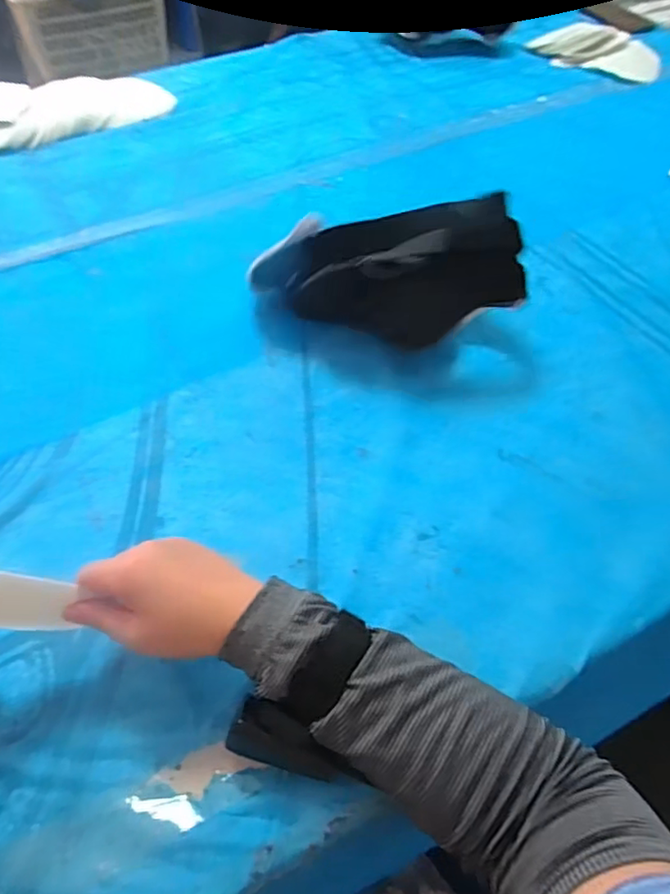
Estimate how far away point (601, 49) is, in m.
1.05
